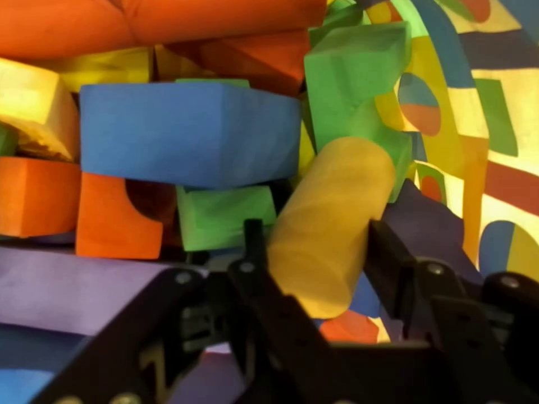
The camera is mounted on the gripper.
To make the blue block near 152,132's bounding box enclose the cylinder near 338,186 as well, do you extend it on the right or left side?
Right.
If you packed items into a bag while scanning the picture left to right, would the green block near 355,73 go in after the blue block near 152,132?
Yes.
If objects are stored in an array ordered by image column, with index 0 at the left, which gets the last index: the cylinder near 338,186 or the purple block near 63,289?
The cylinder.
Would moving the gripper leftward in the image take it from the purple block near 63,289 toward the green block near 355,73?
No.
